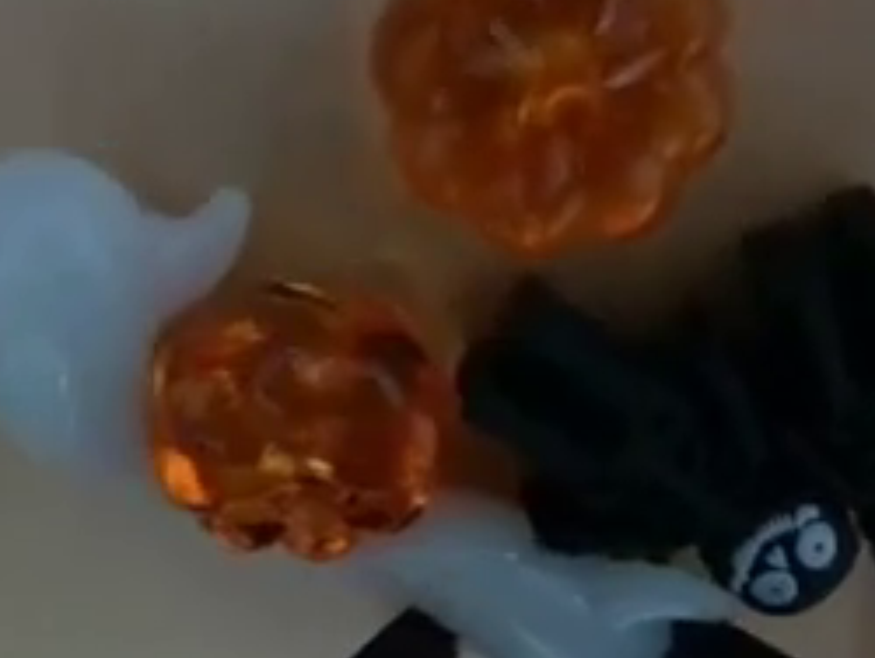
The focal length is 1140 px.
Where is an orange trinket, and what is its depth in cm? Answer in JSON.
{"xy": [547, 40], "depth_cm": 6.5}
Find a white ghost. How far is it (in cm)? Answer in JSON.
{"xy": [50, 271], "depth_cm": 7.7}
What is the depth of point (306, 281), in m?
0.080
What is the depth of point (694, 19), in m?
0.065
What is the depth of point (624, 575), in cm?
8.8
